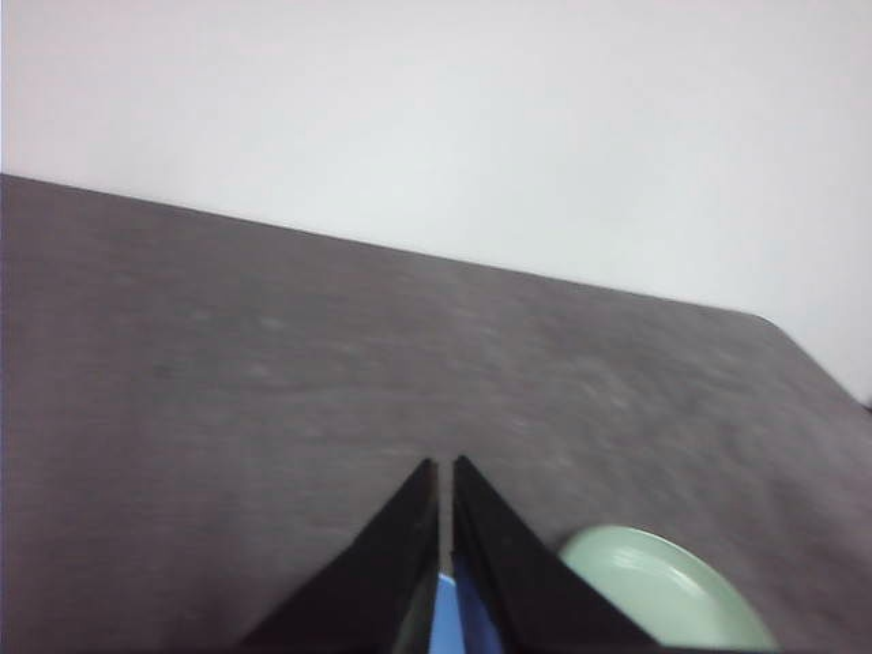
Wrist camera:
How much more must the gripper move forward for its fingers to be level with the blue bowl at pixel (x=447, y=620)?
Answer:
19.3 centimeters
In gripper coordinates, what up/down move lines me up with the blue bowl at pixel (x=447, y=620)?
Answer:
23.5 centimeters down
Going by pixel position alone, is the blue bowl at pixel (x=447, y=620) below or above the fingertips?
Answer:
below
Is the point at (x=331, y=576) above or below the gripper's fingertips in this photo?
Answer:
below
